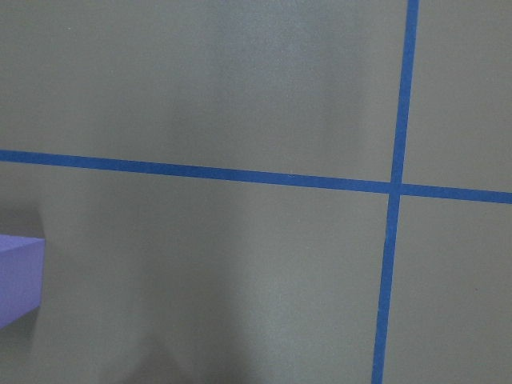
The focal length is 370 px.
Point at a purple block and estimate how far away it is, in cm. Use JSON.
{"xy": [22, 254], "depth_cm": 29.9}
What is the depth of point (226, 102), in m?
0.329
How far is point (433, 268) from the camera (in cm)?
33.2
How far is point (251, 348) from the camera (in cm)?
33.3
